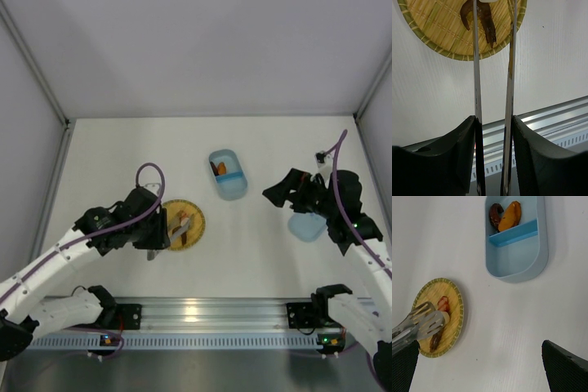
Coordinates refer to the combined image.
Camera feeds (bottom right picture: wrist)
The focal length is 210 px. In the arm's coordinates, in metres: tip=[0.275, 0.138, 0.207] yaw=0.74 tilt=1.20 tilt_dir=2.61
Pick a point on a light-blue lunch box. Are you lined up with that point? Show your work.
Light-blue lunch box: pixel (518, 258)
Going straight down, the gripper lands at: (560, 352)
Gap right in the picture ≈ -0.058 m
Gap up in the picture ≈ 0.168 m
Picture right, in the arm's axes = (cos(yaw), sin(yaw)) = (cos(0.74), sin(0.74)) = (0.738, 0.674)
Picture up, in the arm's axes = (-sin(yaw), cos(yaw)) = (-0.674, 0.738)
Move = gap right × picture right + gap up × picture up = -0.058 × (0.738, 0.674) + 0.168 × (-0.674, 0.738) = (-0.156, 0.085) m
Target = tip + move = (0.275, 0.138) + (-0.156, 0.085) = (0.119, 0.223) m
Length of the move = √((-0.156)² + 0.085²) = 0.178 m
Lined up (within 0.02 m)? 0.178 ≥ 0.02, so no
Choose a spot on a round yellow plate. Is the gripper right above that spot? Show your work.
Round yellow plate: pixel (458, 313)
Going straight down, the gripper lands at: (560, 352)
Gap right in the picture ≈ -0.194 m
Gap up in the picture ≈ 0.085 m
Picture right, in the arm's axes = (cos(yaw), sin(yaw)) = (cos(0.74), sin(0.74)) = (0.738, 0.674)
Picture up, in the arm's axes = (-sin(yaw), cos(yaw)) = (-0.674, 0.738)
Move = gap right × picture right + gap up × picture up = -0.194 × (0.738, 0.674) + 0.085 × (-0.674, 0.738) = (-0.200, -0.068) m
Target = tip + move = (0.275, 0.138) + (-0.200, -0.068) = (0.075, 0.070) m
Length of the move = √((-0.200)² + (-0.068)²) = 0.211 m
Lined up (within 0.02 m)? 0.211 ≥ 0.02, so no
